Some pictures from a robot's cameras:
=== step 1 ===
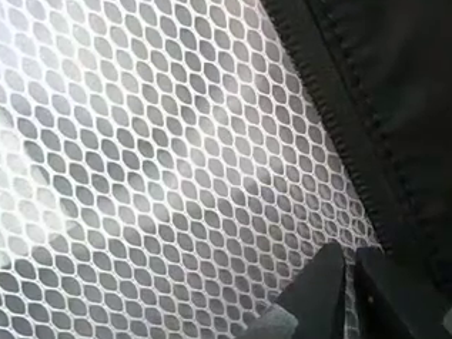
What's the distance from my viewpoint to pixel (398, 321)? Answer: 6.6 cm
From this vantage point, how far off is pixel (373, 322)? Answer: 8.3 cm
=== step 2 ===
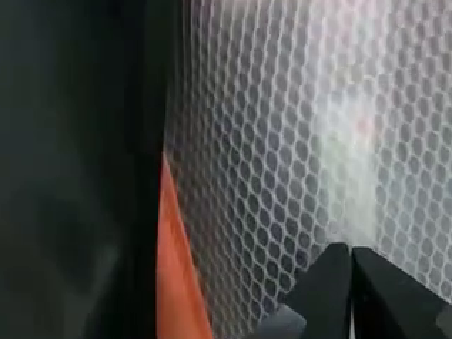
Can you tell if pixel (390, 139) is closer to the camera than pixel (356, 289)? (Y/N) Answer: N
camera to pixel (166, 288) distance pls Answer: 12.5 cm
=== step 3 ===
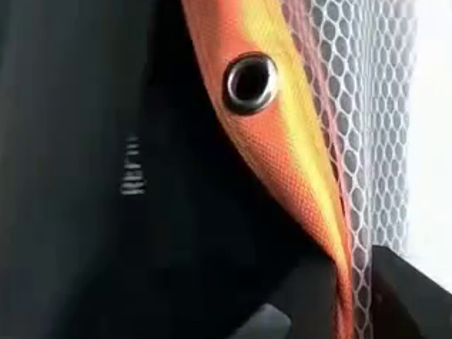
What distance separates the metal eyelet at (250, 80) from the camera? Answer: 9.4 cm
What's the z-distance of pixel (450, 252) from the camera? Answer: 13.0 cm
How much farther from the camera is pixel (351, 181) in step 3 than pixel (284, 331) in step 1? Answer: 3.3 cm
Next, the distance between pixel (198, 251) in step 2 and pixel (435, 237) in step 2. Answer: 6.4 cm
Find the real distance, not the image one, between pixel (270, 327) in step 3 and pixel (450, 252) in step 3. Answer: 9.0 cm
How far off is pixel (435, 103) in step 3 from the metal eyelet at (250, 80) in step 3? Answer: 6.5 cm
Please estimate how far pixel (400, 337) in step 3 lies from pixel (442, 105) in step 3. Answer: 8.3 cm
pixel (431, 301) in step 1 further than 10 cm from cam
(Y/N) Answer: N
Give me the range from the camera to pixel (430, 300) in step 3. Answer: 7.0 cm
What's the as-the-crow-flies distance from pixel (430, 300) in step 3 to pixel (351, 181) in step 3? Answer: 3.3 cm
